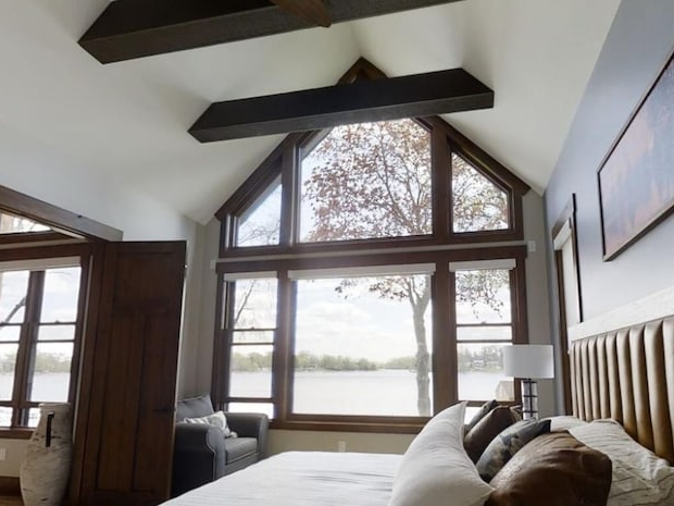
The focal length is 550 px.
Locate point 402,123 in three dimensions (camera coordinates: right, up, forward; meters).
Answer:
(0.70, 1.39, 5.91)

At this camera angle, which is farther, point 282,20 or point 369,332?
point 369,332

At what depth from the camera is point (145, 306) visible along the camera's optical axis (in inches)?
184

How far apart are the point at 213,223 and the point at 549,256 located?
11.9ft

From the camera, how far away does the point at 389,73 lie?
227 inches

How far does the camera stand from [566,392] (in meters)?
4.42

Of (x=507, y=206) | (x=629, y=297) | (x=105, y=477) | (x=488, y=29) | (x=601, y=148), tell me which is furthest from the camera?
(x=507, y=206)

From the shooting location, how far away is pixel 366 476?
2.63 metres

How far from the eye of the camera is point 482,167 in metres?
5.59

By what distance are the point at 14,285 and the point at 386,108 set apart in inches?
175

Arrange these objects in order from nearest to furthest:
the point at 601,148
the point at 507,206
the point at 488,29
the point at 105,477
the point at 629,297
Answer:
the point at 629,297 < the point at 601,148 < the point at 488,29 < the point at 105,477 < the point at 507,206

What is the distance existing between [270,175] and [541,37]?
11.8ft

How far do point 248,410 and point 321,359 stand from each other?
0.95m

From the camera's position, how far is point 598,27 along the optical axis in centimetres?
284

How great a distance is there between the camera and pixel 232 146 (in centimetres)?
560

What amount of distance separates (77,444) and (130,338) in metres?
0.98

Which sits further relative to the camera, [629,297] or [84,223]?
[84,223]

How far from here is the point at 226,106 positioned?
16.2 ft

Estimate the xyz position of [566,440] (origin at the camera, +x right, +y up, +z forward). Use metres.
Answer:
(0.69, -0.56, 1.66)

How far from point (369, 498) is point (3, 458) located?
4.70m

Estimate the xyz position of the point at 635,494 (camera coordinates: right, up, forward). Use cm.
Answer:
(82, -66, 152)

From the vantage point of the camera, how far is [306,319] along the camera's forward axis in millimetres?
5869

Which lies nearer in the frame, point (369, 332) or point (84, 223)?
point (84, 223)
